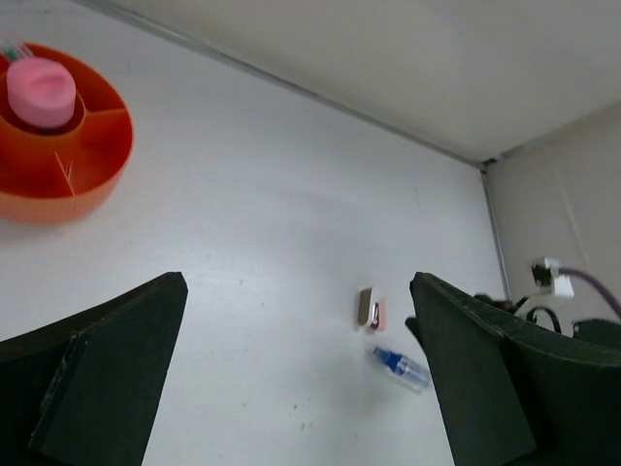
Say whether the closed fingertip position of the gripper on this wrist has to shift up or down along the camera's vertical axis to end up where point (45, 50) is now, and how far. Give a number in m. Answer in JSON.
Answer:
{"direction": "up", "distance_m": 0.185}

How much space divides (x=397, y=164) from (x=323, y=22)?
306 mm

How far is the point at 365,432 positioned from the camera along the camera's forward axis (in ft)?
1.75

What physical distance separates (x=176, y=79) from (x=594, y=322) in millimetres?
559

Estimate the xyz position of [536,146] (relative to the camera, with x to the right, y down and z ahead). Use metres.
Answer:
(0.552, -0.229, 0.932)

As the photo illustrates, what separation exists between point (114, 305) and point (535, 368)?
0.342 feet

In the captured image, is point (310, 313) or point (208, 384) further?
point (310, 313)

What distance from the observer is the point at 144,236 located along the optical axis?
1.423 feet

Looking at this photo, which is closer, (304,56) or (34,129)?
(34,129)

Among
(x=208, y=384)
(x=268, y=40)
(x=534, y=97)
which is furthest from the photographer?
(x=534, y=97)

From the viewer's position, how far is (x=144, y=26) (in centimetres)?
51.9

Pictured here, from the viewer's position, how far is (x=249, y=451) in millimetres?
433

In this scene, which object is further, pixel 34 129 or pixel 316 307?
pixel 316 307

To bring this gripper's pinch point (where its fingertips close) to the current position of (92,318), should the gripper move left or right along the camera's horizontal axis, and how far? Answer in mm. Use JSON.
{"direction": "left", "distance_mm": 51}

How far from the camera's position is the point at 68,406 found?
0.261 feet

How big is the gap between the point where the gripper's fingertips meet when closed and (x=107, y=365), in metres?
0.07

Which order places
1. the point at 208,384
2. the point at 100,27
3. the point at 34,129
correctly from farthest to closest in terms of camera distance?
1. the point at 100,27
2. the point at 208,384
3. the point at 34,129

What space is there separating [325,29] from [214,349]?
1.559ft

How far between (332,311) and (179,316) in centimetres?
42.8

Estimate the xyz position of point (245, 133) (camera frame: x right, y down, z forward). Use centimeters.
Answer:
(-9.9, -15.5, 56.0)

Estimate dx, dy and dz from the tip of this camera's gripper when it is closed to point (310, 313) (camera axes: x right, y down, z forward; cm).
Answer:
(0.1, 8.9, 38.6)

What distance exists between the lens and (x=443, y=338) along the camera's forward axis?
0.12m

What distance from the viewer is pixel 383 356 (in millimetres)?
566

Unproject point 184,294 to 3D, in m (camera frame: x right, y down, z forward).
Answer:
(-0.053, 0.023, 0.155)

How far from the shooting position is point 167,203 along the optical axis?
1.513ft

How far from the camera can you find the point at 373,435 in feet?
1.76

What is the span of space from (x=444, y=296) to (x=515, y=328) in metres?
0.03
